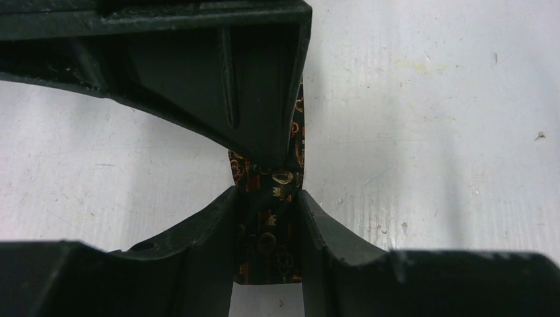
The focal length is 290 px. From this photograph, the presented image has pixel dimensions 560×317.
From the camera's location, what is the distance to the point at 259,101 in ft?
0.351

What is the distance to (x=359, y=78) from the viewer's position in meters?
0.166

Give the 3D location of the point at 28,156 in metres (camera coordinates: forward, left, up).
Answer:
(0.167, 0.147, 0.003)

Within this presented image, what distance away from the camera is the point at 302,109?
0.150 metres

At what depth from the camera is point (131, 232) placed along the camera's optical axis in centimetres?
15.4

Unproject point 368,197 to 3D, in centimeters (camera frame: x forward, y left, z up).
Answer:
(15.1, -4.8, -1.9)

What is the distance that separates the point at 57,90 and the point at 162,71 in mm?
130

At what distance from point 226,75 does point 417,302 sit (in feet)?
0.277

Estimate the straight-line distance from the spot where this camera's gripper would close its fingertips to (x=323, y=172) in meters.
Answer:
0.032

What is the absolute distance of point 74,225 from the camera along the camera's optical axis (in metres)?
0.156

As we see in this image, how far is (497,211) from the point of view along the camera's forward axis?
0.481ft

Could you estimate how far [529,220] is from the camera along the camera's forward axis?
0.145m

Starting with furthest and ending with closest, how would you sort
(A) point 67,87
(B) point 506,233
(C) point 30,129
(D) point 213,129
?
(C) point 30,129 > (B) point 506,233 > (D) point 213,129 > (A) point 67,87

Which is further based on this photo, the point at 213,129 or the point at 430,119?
the point at 430,119

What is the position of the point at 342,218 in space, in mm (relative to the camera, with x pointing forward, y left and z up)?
(150, -34, -30)

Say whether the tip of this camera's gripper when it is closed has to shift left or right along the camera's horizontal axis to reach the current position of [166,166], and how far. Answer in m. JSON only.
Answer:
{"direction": "left", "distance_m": 0.058}

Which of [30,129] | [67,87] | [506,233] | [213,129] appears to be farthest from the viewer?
[30,129]

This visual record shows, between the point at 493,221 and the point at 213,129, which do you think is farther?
the point at 493,221

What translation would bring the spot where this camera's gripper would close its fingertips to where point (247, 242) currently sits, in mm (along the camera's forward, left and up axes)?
(-15, 10, -21)

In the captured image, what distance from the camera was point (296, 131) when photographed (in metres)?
0.143

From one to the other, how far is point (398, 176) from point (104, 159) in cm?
16.5

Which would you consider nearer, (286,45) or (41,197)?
(286,45)

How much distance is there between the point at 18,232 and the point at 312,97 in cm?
18.2

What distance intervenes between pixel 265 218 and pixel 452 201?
0.099m

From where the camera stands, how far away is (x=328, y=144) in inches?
6.23

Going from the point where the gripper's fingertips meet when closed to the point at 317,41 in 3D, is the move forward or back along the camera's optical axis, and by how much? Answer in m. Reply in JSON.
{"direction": "forward", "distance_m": 0.023}

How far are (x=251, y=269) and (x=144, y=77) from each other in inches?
3.65
